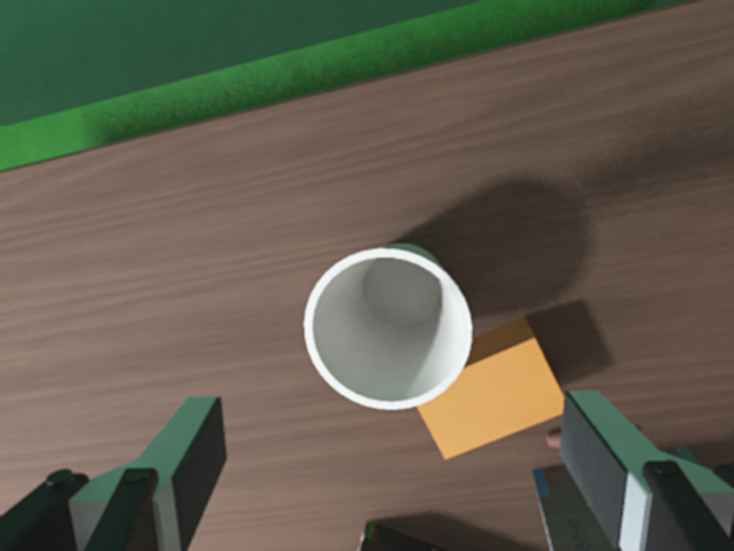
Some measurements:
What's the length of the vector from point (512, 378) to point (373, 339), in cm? 7.0
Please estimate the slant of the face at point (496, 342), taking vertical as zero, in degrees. 0
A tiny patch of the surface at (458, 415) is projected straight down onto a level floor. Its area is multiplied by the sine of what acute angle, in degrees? 90
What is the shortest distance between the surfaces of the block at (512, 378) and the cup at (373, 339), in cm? 1.3
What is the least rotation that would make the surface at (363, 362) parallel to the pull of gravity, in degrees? 8
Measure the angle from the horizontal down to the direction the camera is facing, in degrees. 75
